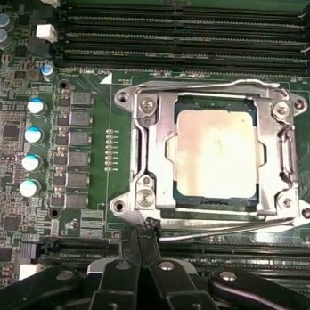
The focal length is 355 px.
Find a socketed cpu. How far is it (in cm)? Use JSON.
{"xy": [215, 152], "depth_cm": 17.7}
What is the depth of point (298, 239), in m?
0.17
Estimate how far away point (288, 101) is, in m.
0.18
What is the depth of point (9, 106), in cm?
19.0
